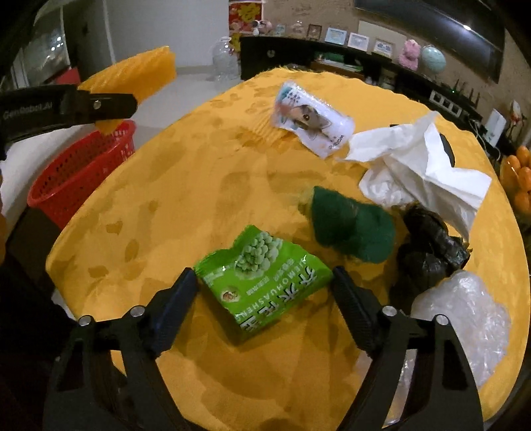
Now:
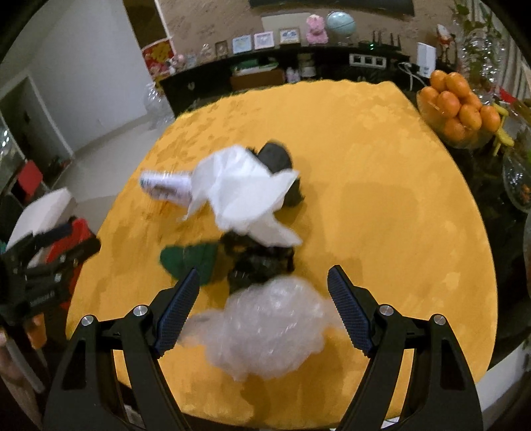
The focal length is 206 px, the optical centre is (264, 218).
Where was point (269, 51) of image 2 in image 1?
[359, 54]
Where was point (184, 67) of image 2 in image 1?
[269, 33]
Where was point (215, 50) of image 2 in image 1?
[307, 30]
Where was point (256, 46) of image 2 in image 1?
[348, 44]
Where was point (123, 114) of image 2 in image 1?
[185, 57]
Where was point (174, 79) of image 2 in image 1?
[255, 40]
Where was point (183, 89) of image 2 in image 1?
[259, 53]
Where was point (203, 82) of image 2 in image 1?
[282, 55]
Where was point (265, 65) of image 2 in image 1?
[349, 65]
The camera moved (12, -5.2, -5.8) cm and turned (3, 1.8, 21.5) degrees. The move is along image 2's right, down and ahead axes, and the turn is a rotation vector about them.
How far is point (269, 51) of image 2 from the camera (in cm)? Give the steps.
Match in image 1: (359, 54)
Lens distortion: too large to triangulate
Estimated depth ≈ 92.4 cm
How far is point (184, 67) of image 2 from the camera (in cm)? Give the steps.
Match in image 1: (269, 33)
Lens distortion: too large to triangulate
Estimated depth ≈ 110.4 cm
